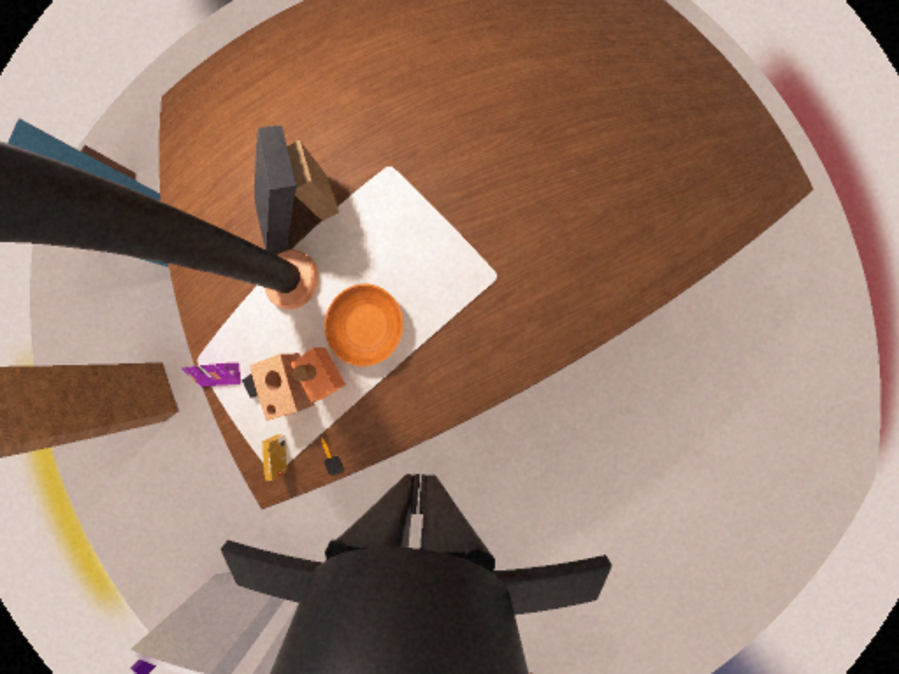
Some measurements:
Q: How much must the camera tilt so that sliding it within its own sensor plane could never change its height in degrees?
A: 2°
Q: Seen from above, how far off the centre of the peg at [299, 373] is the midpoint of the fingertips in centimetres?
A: 18.3 cm
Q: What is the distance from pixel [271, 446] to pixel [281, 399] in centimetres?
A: 8.4 cm
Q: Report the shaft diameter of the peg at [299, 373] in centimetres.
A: 2.1 cm
